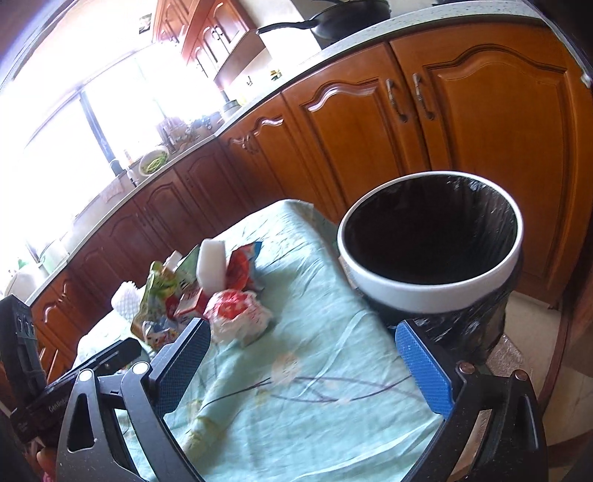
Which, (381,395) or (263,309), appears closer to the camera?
(381,395)

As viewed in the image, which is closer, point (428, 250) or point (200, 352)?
point (200, 352)

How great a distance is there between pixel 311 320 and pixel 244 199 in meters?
1.523

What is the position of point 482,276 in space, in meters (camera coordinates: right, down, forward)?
(0.125, 0.015, 0.120)

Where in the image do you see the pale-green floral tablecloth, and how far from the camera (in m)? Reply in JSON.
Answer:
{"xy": [296, 389], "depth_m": 0.155}

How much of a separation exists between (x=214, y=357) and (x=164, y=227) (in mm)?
1418

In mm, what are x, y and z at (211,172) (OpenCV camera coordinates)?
(-611, -557, 1406)

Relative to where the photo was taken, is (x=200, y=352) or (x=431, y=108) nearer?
(x=200, y=352)

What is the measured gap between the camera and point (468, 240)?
0.787ft

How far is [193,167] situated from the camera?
1.328 metres

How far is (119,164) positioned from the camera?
4.518 ft

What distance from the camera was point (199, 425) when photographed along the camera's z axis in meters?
0.139

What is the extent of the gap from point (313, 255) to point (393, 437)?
0.212 meters

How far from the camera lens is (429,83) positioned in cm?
31.9

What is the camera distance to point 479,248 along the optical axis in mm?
221

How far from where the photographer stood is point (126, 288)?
278mm

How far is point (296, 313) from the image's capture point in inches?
8.54

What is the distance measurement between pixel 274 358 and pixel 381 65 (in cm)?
58.0
